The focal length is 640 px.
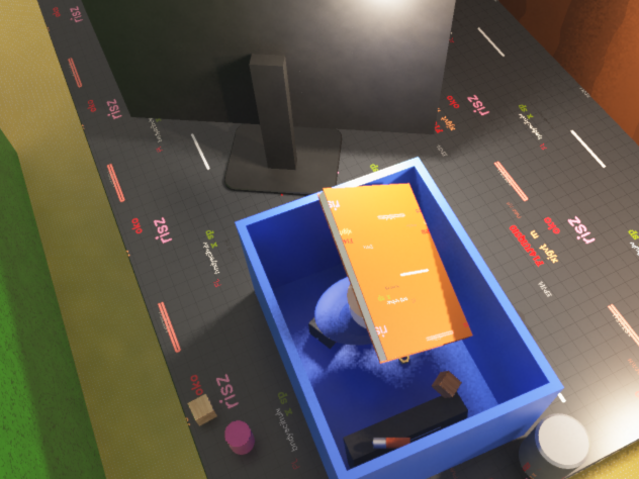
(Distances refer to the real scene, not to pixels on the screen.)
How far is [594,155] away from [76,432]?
131.6 cm

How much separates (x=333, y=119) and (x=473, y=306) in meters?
0.429

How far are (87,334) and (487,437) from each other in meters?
1.321

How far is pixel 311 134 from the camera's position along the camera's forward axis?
1304mm

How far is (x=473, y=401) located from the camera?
1.009 metres

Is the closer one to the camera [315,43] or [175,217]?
[315,43]

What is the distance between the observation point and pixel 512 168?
49.20 inches

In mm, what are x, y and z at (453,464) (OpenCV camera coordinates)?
(197, 331, 945)

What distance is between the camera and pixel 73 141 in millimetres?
2231

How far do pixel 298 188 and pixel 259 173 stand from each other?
0.287ft

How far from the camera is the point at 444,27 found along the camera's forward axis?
96.1 centimetres

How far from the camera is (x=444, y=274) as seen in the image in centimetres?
92.3

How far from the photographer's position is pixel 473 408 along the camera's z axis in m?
1.004

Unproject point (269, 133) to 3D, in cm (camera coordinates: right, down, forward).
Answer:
(-9.2, -19.3, 117.5)

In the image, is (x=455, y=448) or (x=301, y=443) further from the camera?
(x=301, y=443)

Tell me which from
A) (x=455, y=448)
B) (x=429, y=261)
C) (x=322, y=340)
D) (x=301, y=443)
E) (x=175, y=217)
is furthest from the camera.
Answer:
(x=175, y=217)

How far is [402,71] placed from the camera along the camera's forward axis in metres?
1.044

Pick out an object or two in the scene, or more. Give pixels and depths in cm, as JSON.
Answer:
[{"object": "block", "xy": [202, 409], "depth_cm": 99.3}, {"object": "book", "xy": [393, 269], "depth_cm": 87.3}, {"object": "can", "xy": [554, 448], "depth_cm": 86.4}]
